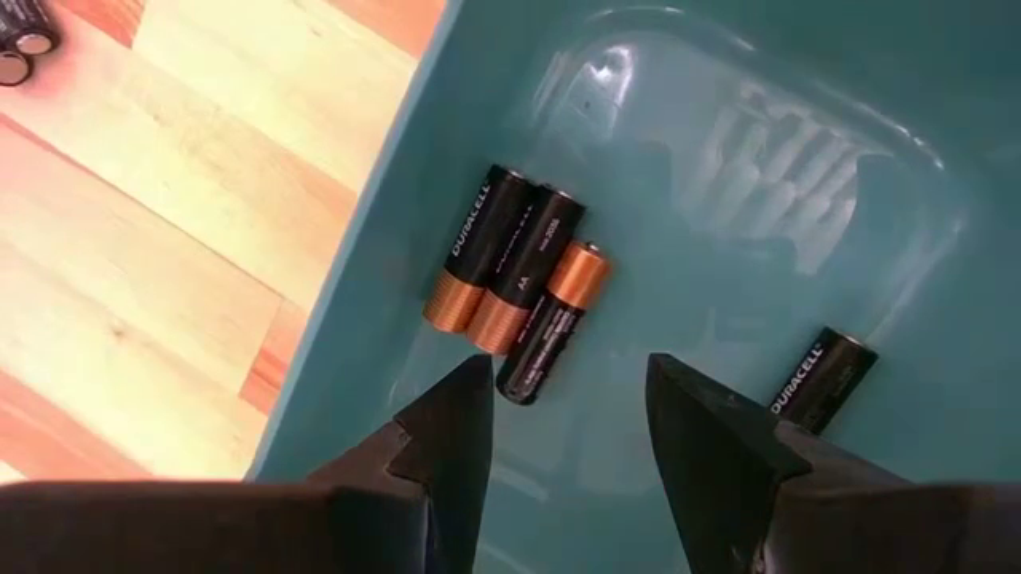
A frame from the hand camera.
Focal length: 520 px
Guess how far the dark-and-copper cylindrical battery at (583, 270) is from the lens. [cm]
approx. 14.0cm
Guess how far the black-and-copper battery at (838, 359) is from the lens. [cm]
approx. 13.5cm
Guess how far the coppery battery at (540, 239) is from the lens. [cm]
approx. 14.0cm
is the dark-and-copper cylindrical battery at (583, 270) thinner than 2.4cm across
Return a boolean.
true
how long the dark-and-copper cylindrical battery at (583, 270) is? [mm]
approx. 51mm
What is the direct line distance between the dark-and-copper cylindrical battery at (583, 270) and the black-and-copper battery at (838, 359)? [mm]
approx. 71mm
